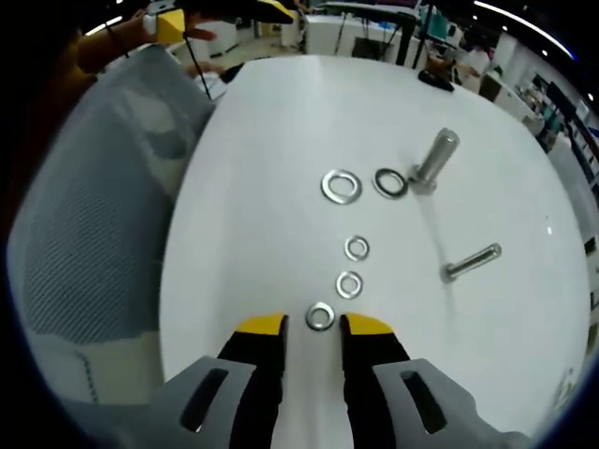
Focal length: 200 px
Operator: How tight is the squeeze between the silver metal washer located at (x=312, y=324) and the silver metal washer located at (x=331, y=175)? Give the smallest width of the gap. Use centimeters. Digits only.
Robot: 7.9
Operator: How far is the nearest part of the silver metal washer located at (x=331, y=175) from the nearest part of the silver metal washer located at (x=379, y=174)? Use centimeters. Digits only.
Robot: 1.3
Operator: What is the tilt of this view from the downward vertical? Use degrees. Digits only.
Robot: 27
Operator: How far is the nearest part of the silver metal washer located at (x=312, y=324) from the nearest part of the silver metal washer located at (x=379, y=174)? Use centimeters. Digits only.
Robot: 10.3
